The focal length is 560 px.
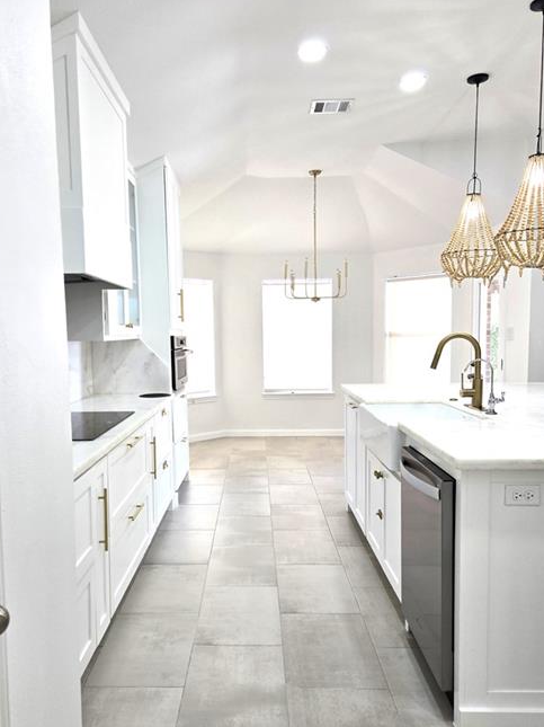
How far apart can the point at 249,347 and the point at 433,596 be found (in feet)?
17.9

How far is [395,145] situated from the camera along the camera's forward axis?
4.79m

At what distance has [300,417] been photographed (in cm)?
737

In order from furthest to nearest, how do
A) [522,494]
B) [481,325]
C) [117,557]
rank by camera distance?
[481,325]
[117,557]
[522,494]

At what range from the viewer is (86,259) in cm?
231

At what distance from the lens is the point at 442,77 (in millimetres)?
3576

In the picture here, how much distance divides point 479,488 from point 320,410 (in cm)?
553

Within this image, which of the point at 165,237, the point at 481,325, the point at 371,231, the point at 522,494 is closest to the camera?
the point at 522,494

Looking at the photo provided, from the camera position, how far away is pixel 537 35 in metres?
3.12

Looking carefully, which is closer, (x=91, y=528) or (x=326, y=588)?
(x=91, y=528)

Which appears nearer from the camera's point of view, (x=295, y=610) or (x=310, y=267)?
(x=295, y=610)

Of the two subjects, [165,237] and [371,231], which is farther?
[371,231]

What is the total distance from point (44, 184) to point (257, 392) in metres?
6.27

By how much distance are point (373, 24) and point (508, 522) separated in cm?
248

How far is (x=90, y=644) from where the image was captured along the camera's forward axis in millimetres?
2067

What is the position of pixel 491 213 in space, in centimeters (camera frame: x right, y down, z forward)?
(184, -125, 479)

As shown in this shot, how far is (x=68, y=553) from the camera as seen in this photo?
1.19m

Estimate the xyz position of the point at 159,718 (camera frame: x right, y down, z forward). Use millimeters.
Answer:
(-399, 1258, 1908)

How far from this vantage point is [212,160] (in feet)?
15.6

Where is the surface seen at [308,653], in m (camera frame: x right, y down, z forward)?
(0.15, 1.24, 2.34)

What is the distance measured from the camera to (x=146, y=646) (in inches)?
93.7

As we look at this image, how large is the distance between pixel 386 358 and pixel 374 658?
16.2 feet

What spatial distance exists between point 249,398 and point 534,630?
223 inches
